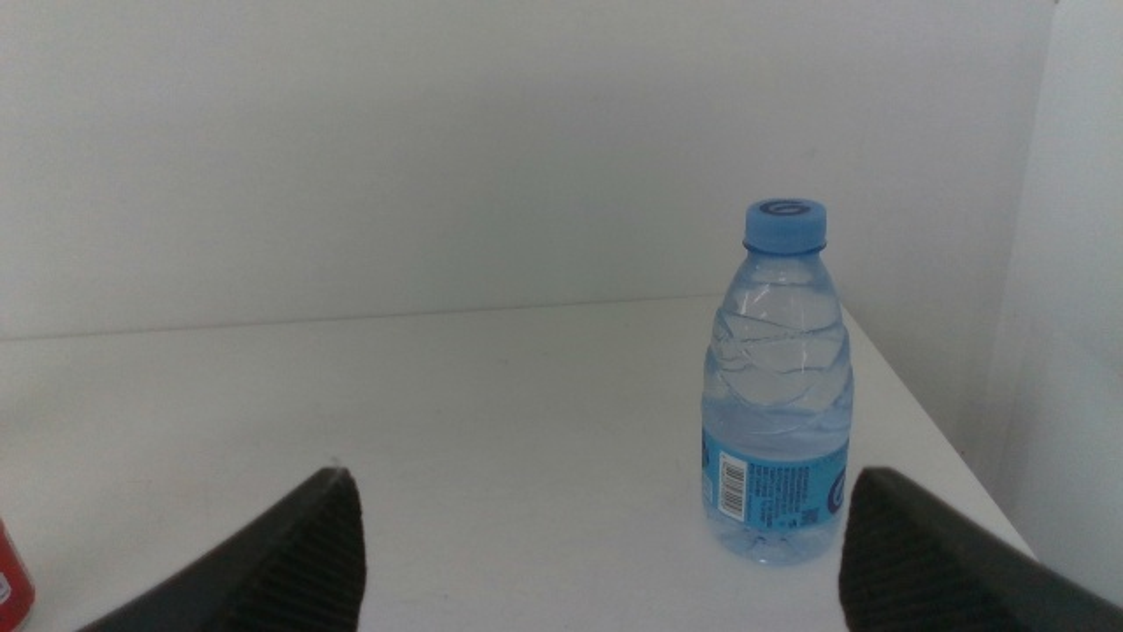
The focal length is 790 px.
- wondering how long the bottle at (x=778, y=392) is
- It's about 16.5 centimetres long.
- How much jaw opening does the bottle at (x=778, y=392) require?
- Maybe 6.2 centimetres.
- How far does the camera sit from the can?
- Depth: 35.1 centimetres.
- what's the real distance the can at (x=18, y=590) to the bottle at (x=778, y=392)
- roughly 34.5 centimetres
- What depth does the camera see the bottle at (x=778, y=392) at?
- Somewhere near 33.6 centimetres.
